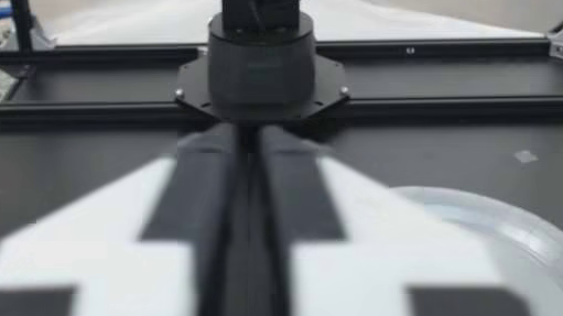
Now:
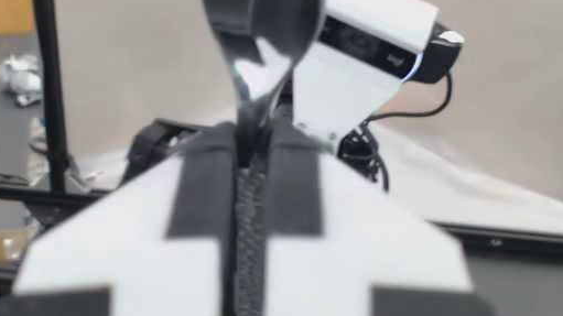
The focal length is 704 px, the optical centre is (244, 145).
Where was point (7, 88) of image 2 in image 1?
out of view
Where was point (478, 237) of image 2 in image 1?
[395, 47]
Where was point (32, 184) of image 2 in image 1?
[1, 46]
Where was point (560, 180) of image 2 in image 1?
[461, 1]
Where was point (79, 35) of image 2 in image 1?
out of view
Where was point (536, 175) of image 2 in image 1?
[441, 1]
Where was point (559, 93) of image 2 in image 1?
out of view
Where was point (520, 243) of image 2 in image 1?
[430, 49]
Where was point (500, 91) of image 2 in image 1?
out of view
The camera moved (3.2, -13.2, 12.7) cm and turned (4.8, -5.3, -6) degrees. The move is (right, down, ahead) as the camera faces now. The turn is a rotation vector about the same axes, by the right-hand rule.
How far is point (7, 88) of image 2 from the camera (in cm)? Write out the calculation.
Same point in image 1: out of view, so can't triangulate
Estimated depth ≈ 313.5 cm
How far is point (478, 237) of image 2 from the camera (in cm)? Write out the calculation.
Same point in image 1: (395, 47)
Lens distortion: small
Without the rotation = (395, 47) rotated by (-4.8, 5.3, 6) degrees = (470, 125)
Disparity in y = 125 - 237 = -112 px
Pixels from centre = 125 - 145 = -20 px
Depth = (focal length × move down - pixels from centre × move ahead) / disparity = (704 × (-13.2) - (-20) × 12.7) / (-112) = (-9292.8 - (-254)) / (-112) = -9038.8 / (-112) = 80.7 cm
